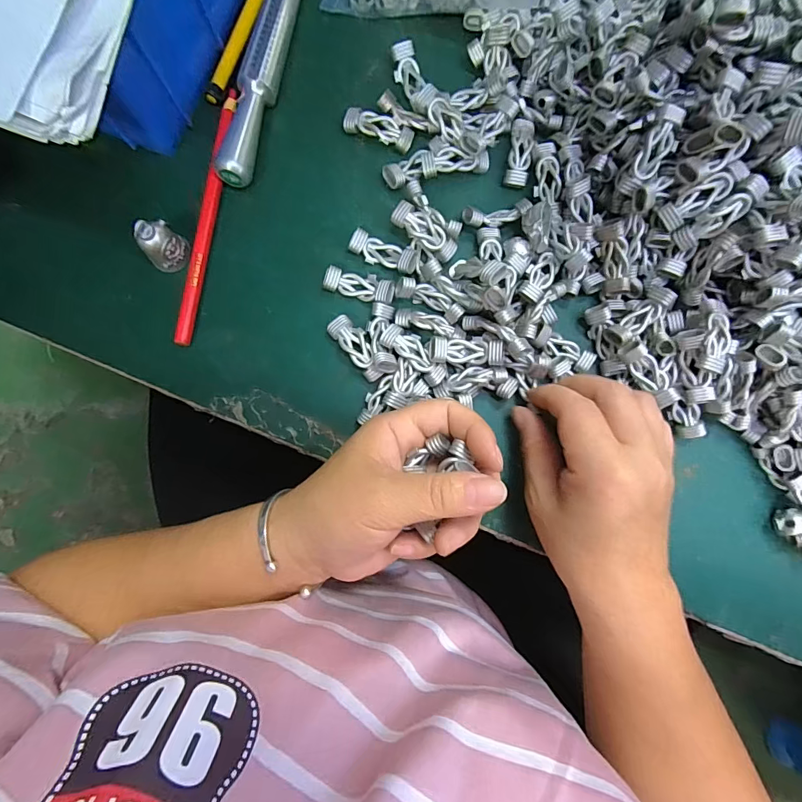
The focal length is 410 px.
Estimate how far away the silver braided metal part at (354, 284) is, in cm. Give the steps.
Opposite edges: (323, 278), (394, 294)
True size parallel to the image plane: about 4.6 cm
Apparent size = sqrt((394 - 323)^2 + (294 - 278)^2) = 73 px
Distance from the camera = focal length * true size / apparent size = 410 * 4.6 / 73 = 25.8 cm
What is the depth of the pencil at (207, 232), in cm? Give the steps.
Opposite edges: (231, 90), (181, 346)
True size parallel to the image plane: about 16.5 cm
Apparent size = sqrt((231 - 181)^2 + (346 - 90)^2) = 261 px
Distance from the camera = focal length * true size / apparent size = 410 * 16.5 / 261 = 25.9 cm
